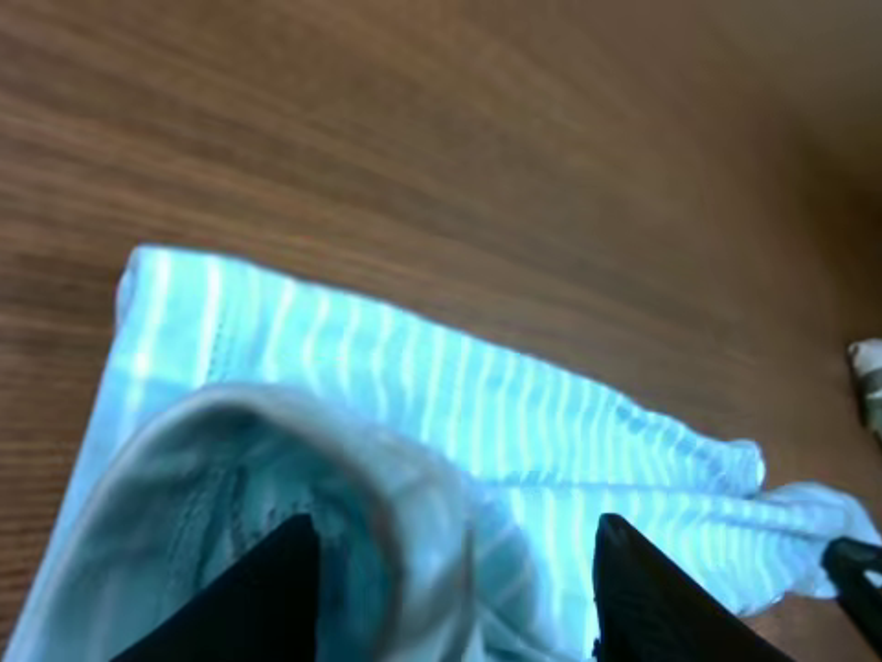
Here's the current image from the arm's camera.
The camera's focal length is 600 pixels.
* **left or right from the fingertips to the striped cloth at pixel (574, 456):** Right
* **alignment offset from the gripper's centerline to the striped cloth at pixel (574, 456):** 1.5 inches to the right, 2.2 inches down
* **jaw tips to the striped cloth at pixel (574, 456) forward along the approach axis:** 3.6 inches
